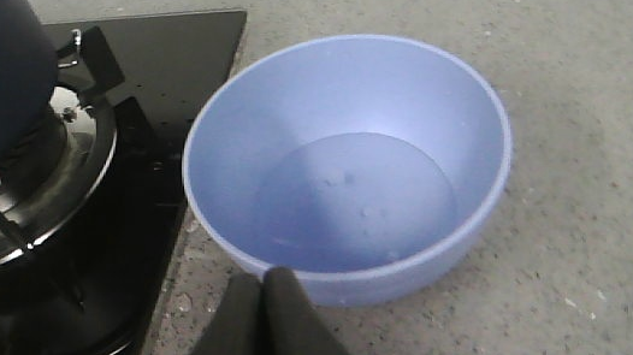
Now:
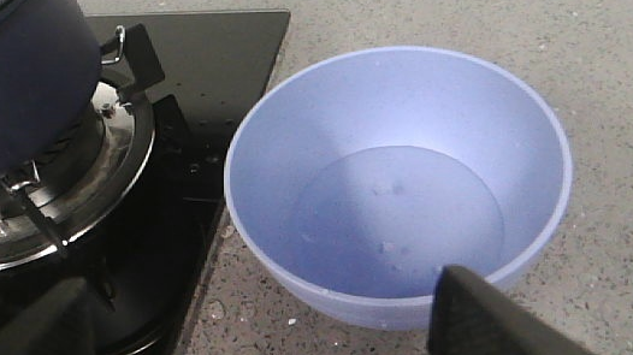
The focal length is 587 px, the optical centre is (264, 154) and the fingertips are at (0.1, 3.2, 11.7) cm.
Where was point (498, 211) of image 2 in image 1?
[450, 189]
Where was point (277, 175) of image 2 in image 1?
[236, 165]
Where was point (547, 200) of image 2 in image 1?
[491, 174]
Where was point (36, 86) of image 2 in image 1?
out of view
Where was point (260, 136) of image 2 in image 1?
[217, 128]
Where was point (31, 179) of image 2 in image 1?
out of view
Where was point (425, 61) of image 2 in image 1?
[373, 49]
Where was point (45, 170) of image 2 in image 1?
[6, 175]
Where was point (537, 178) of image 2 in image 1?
[482, 155]
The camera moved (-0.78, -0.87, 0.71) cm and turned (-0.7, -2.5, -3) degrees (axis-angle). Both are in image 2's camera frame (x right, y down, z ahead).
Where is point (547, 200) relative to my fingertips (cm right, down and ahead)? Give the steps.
In image 1: (491, 174)
Lens distortion: small
Without the rotation = (491, 174) rotated by (0.7, 2.5, 3) degrees = (520, 180)
Disparity in x = 520 - 547 = -27 px
Pixels from centre = 520 - 264 = 256 px
Depth = (focal length * move right - pixels from centre * move ahead) / disparity = (587 * (-0.78) - 256 * 0.71) / (-27) = (-457.86 - 181.76) / (-27) = -639.62 / (-27) = 23.7 cm
Right of the camera = (x - centre x) * depth / focal length = (547 - 264) * 23.7 / 587 = 11.4 cm
Down from the camera = (y - centre y) * depth / focal length = (200 - 154) * 23.7 / 587 = 1.9 cm
Offset = (right, down, depth) - fingertips = (11.4, 1.9, 23.7) - (0.1, 3.2, 11.7) = (11.3, -1.3, 12.0) cm
Would the fingertips close on that exact spot? no
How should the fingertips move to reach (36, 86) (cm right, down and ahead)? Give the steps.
In image 1: out of view, so can't triangulate
Depth ≈ 29.9 cm
Right of the camera = (x - centre x) * depth / focal length = (36 - 264) * 29.9 / 587 = -11.6 cm
Down from the camera = (y - centre y) * depth / focal length = (86 - 154) * 29.9 / 587 = -3.5 cm
Offset = (right, down, depth) - fingertips = (-11.6, -3.5, 29.9) - (0.1, 3.2, 11.7) = (-11.7, -6.7, 18.2) cm
Would the fingertips close on that exact spot? no
